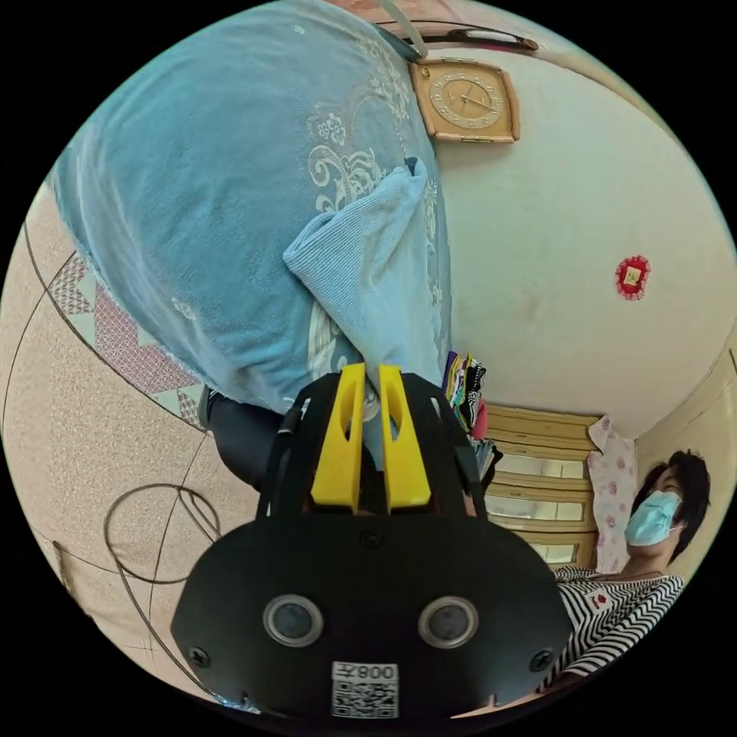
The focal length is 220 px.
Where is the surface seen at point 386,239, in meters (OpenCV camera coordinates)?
(0.022, -0.177, 0.251)

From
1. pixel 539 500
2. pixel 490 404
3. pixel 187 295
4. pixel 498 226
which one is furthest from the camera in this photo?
pixel 490 404

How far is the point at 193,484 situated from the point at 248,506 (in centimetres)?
35.5

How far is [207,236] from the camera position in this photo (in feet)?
0.31

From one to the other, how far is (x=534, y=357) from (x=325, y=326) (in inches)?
74.28

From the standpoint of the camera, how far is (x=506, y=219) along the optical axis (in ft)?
2.65

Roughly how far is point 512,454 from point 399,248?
234.7 cm

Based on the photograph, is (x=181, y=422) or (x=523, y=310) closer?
(x=181, y=422)

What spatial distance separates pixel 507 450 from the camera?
187.5 centimetres

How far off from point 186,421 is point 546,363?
2.34m

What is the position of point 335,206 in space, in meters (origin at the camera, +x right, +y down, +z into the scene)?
(-0.038, -0.182, 0.190)

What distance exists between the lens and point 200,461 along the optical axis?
0.67m

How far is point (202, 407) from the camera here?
23.82 inches

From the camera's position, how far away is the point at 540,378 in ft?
5.31

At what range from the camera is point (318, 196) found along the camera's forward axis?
0.535 feet

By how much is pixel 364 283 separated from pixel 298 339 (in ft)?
0.30

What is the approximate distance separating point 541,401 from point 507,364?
77.5 centimetres

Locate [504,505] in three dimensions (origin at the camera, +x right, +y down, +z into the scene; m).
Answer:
(1.340, 1.302, 1.653)

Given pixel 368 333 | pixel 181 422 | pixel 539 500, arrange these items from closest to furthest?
1. pixel 368 333
2. pixel 181 422
3. pixel 539 500

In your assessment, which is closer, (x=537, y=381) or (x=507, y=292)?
(x=507, y=292)

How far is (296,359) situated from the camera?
19.2 centimetres

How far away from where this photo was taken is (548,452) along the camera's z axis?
66.26 inches

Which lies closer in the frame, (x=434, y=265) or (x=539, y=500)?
(x=434, y=265)
